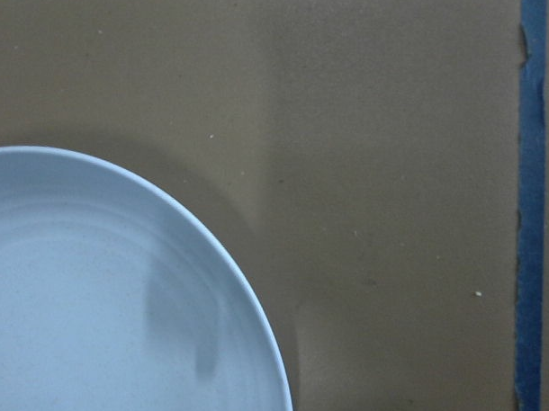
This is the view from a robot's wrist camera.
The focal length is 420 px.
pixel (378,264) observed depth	0.179 meters
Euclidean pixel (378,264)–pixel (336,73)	0.086 meters
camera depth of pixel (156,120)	0.194 meters
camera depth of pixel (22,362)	0.193 meters
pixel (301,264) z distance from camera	0.183 meters
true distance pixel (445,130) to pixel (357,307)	0.084 meters
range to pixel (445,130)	0.177 meters
